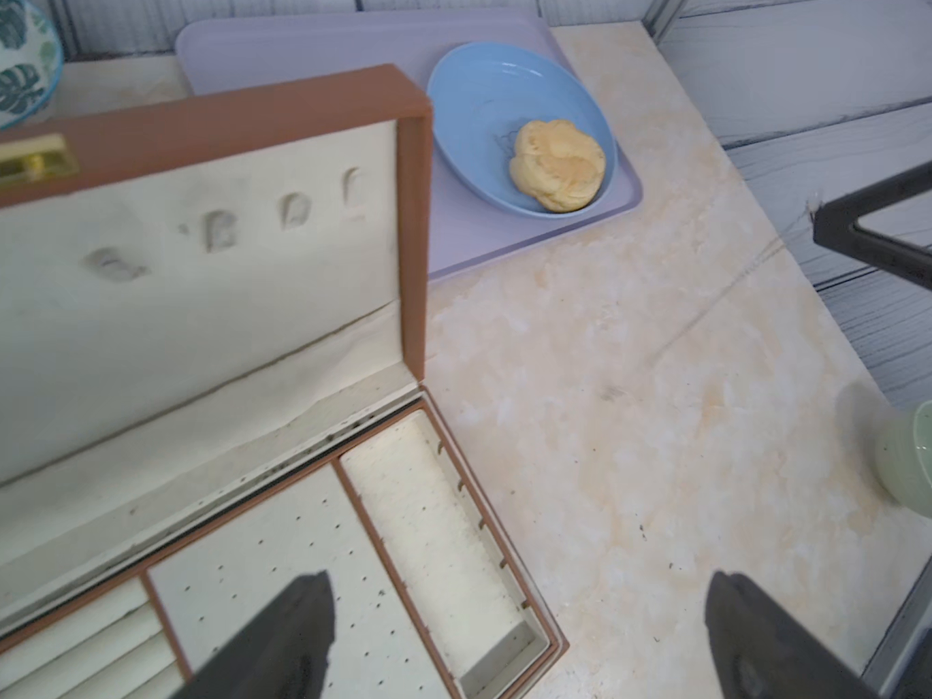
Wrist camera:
To bring the lilac tray at (x=244, y=52) over to the yellow pastry at (x=557, y=165), does the robot need to move it down or up in the image?
[A] up [B] down
[B] down
To get to the blue plate at (x=498, y=86) in this view, which way must the lilac tray at (x=244, y=52) slide, left or right?
[A] left [B] right
[B] right
To put the yellow pastry at (x=557, y=165) where the lilac tray at (x=244, y=52) is, should it go right or left in the photo?
[A] left [B] right
[A] left
Does the yellow pastry at (x=557, y=165) have a width above 6.6cm?
[A] No [B] Yes
[B] Yes
